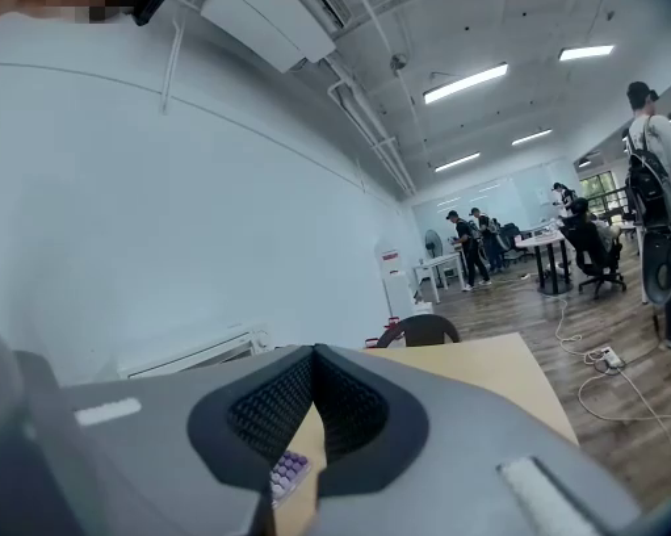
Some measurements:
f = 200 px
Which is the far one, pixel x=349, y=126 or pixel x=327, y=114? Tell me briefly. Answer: pixel x=349, y=126
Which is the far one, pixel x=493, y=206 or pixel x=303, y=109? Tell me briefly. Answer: pixel x=493, y=206
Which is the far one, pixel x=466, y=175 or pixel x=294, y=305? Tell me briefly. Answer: pixel x=466, y=175
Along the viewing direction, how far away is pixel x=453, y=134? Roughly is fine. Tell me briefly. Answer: Somewhere near 4.1 metres.
